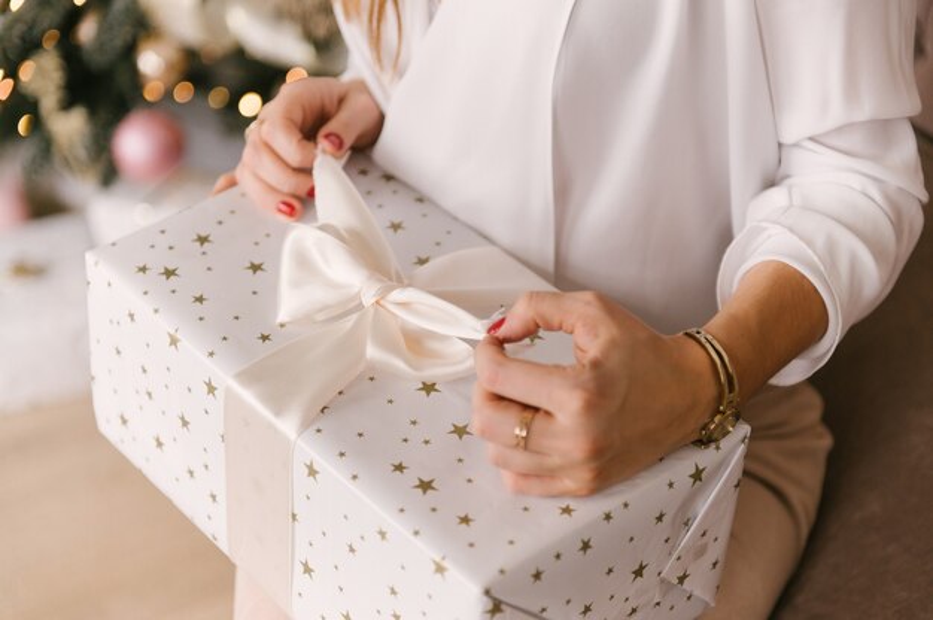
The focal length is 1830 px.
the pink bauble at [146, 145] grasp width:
0.07 m
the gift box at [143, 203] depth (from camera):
1.95 m
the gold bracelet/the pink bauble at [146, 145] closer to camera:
the gold bracelet
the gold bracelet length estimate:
0.06 m
